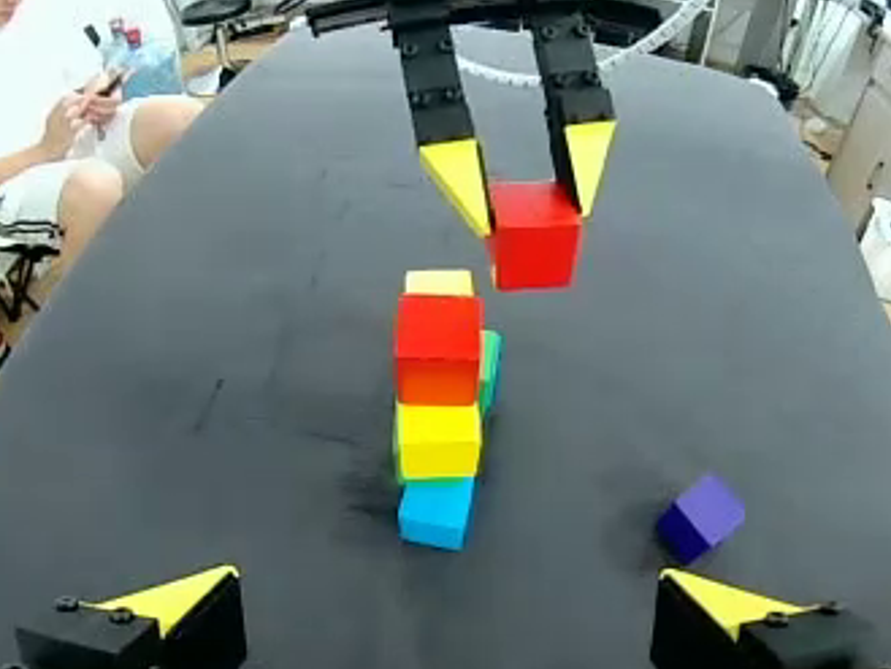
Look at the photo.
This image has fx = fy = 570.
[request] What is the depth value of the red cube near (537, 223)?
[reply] 0.199m
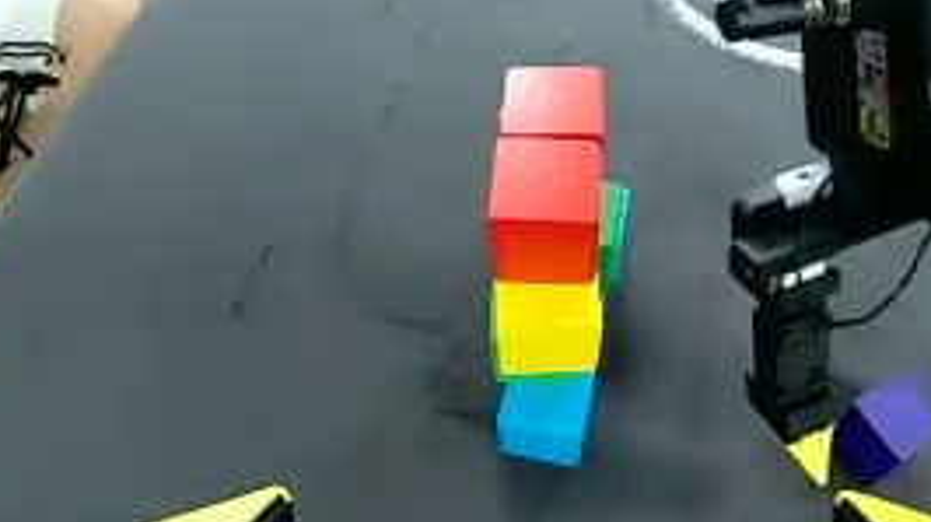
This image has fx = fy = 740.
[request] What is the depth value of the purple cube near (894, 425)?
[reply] 0.254m
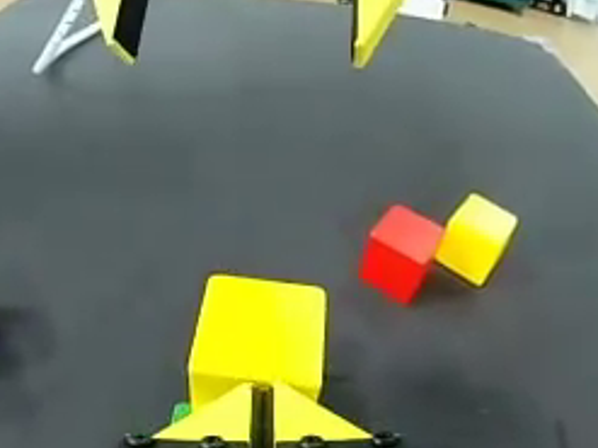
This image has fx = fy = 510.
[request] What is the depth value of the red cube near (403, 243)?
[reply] 0.235m
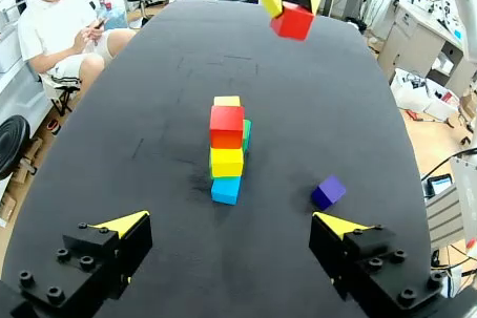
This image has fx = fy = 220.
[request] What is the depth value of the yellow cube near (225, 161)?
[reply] 0.214m
